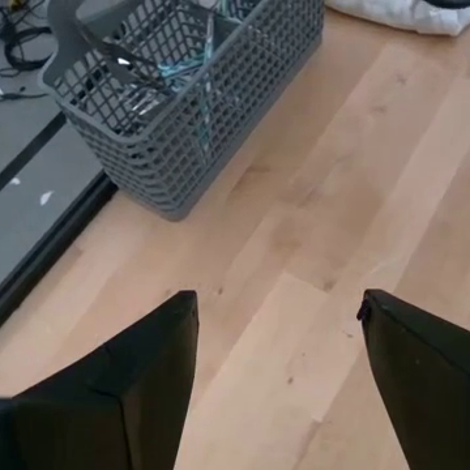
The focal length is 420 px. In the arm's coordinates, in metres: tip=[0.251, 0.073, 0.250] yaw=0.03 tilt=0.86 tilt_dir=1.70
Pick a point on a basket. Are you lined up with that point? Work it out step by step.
Basket: at (165, 149)
Going straight down, the gripper lands at: (297, 420)
Error right in the picture ≈ -0.094 m
Error up in the picture ≈ 0.198 m
Picture right, in the arm's axes = (cos(yaw), sin(yaw)) = (cos(0.03), sin(0.03)) = (1.000, 0.030)
Picture up, in the arm's axes = (-sin(yaw), cos(yaw)) = (-0.030, 1.000)
Move = error right × picture right + error up × picture up = -0.094 × (1.000, 0.030) + 0.198 × (-0.030, 1.000) = (-0.100, 0.195) m
New position = tip + move = (0.251, 0.073) + (-0.100, 0.195) = (0.151, 0.268) m
Distance to move = √((-0.100)² + 0.195²) = 0.219 m
Lined up (within 0.02 m)? 0.219 ≥ 0.02, so no
